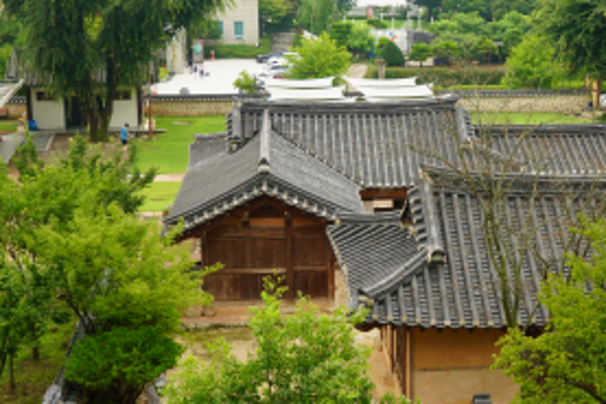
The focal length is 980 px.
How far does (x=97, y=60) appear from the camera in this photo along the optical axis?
46572 millimetres

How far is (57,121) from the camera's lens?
5125 centimetres

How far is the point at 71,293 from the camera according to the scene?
17834 mm

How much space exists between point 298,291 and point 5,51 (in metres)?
37.0

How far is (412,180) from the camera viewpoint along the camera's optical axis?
89.0 ft

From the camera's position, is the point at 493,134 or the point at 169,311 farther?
the point at 493,134

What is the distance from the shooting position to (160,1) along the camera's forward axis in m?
46.3

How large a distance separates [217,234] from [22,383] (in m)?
6.13

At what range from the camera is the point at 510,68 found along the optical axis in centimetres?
5895

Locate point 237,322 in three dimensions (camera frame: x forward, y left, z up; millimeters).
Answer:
(23445, 1506, -2837)

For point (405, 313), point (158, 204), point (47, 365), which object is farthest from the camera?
point (158, 204)

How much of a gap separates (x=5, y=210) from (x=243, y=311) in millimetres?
6484

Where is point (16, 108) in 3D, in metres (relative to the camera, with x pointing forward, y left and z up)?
(54.20, 14.81, 4.90)

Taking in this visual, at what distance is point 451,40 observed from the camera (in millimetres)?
70615

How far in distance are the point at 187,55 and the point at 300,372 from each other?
6683cm

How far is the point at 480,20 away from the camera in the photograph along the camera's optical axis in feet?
254

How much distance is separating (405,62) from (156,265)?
5461 cm

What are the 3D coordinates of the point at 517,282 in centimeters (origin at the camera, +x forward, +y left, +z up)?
(1421, -317, -120)

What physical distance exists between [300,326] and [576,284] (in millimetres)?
3096

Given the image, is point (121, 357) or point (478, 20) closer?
point (121, 357)

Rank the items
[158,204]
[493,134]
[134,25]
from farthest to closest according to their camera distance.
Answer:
[134,25]
[158,204]
[493,134]

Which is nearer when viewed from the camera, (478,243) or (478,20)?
(478,243)

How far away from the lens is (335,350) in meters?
11.1
